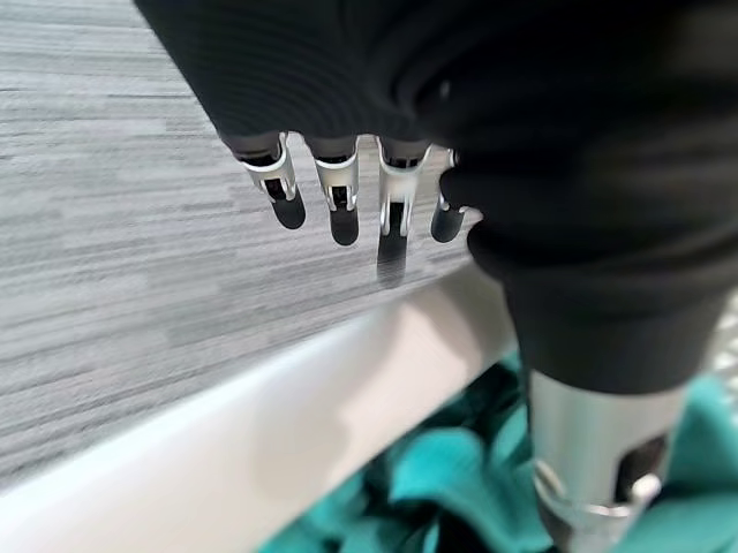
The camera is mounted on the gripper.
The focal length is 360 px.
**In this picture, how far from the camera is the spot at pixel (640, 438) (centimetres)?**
7.5

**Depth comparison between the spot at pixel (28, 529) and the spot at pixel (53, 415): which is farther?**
spot at pixel (53, 415)

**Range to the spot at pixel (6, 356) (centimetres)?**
45.0

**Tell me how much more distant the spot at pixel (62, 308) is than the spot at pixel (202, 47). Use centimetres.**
42.1

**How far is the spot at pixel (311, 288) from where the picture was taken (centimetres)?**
62.7

